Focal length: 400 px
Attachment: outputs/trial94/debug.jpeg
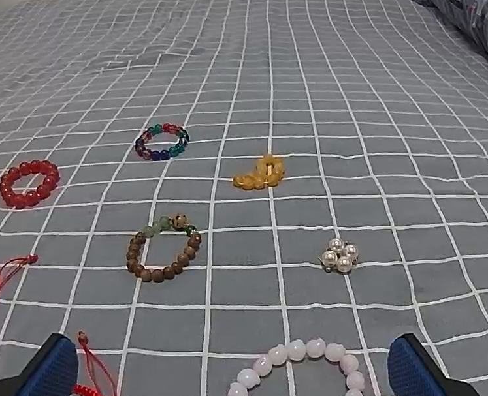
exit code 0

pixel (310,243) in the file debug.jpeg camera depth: 0.304 meters
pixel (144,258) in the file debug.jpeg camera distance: 0.295 meters
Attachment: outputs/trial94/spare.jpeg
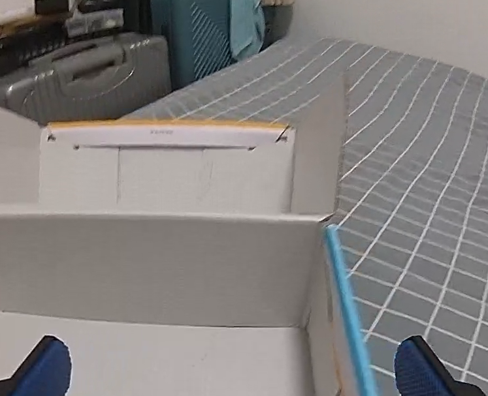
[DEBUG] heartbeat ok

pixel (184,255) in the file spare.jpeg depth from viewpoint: 0.304 meters
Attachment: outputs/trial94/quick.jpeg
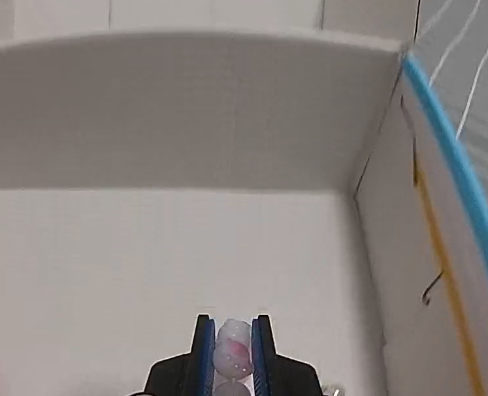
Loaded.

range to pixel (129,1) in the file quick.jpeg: 0.384 meters
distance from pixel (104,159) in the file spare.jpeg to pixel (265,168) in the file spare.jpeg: 0.212 meters
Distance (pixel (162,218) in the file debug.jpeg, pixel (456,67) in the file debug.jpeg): 0.662 meters
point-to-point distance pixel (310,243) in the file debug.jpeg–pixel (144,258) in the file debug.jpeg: 0.127 meters
